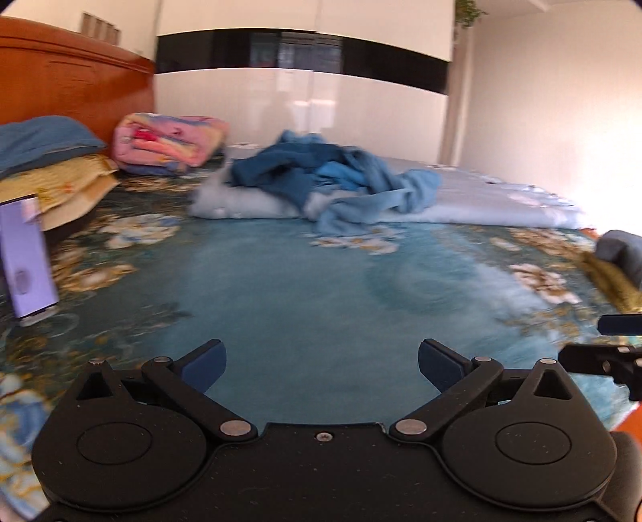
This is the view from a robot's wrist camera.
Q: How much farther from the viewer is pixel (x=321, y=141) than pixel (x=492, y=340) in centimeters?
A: Pixel (x=321, y=141) sits 36.1 cm further back.
